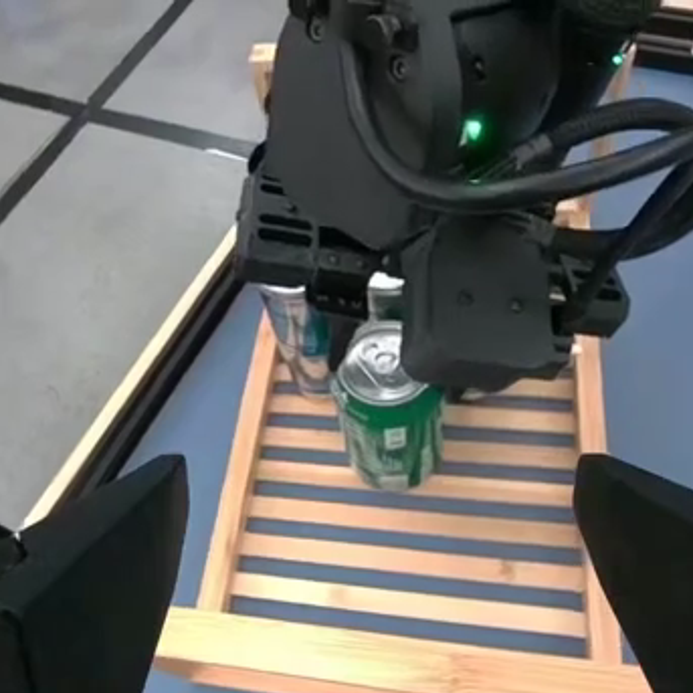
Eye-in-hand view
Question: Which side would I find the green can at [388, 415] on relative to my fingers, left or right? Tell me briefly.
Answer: Right, that's it.

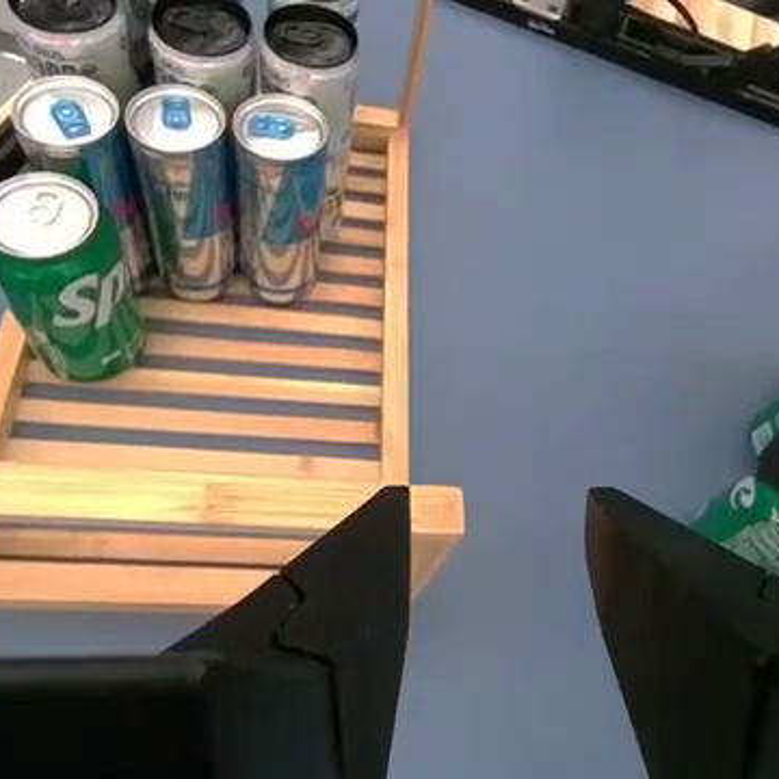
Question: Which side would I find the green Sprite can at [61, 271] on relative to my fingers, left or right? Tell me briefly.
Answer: Left, that's it.

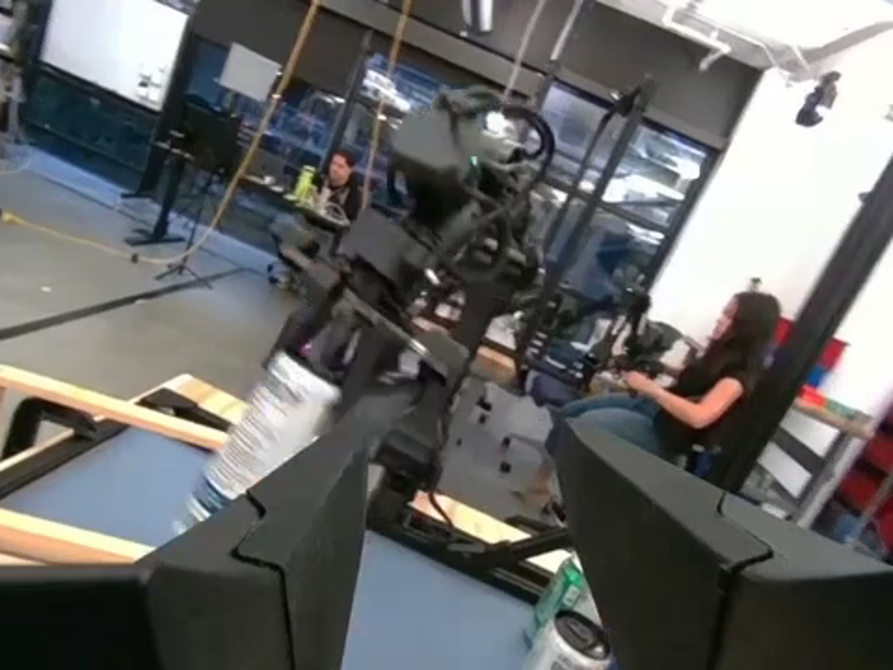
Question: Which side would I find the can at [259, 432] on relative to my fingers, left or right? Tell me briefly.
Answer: Left, that's it.

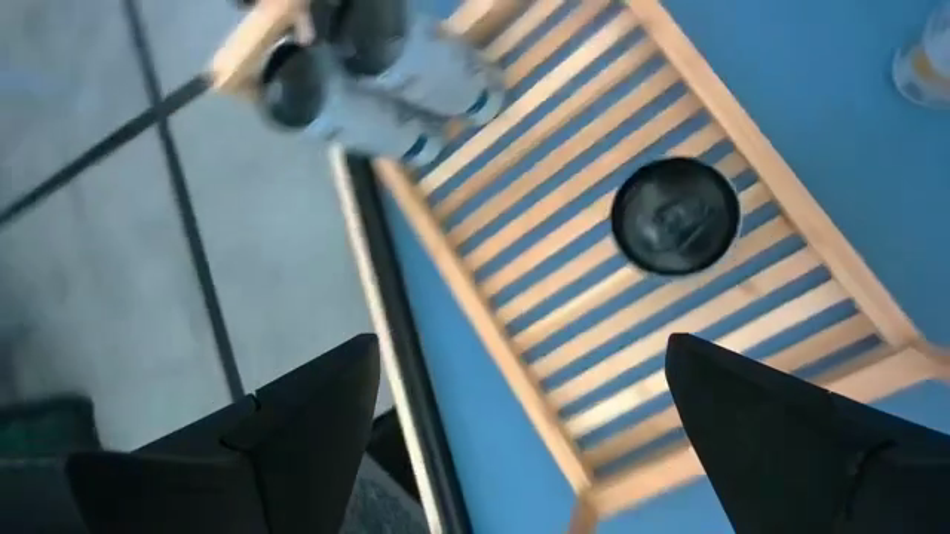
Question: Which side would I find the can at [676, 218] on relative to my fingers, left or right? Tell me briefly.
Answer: Right, that's it.

